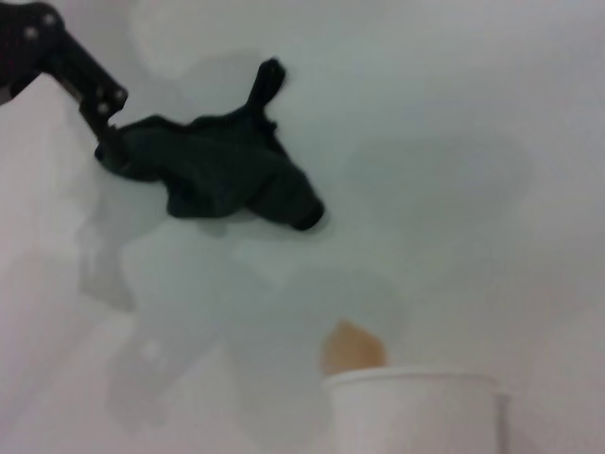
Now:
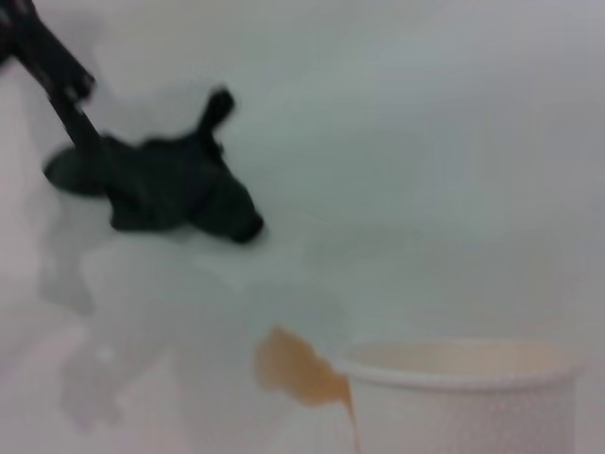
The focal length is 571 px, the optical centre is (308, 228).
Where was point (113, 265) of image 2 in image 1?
[171, 254]
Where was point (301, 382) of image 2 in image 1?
hidden
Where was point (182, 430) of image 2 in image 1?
[253, 433]
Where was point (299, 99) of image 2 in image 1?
[354, 60]
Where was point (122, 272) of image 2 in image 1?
[181, 262]
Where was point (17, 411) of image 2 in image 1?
[88, 411]
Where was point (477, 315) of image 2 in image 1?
[560, 309]
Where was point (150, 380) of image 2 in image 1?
[217, 379]
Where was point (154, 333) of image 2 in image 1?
[218, 328]
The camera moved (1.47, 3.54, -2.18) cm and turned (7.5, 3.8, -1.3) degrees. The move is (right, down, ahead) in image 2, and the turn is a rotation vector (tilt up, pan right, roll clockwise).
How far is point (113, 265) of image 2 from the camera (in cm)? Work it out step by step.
Match in image 1: (171, 254)
Lens distortion: small
With the camera's turn undone = (171, 254) rotated by (-7.5, -3.8, 1.3) degrees = (126, 327)
Disparity in y = 327 − 265 = 62 px
Pixels from centre = 327 − 228 = 99 px
Depth = (focal length × move down − pixels from centre × move ahead) ÷ disparity = (571 × 3.54 − 99 × (-2.18)) ÷ 62 = (2021.34 − (-215.82)) ÷ 62 = 2237.16 ÷ 62 = 36.1 cm
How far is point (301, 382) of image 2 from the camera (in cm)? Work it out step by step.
Match in image 1: hidden, so can't triangulate
Depth ≈ 30.2 cm
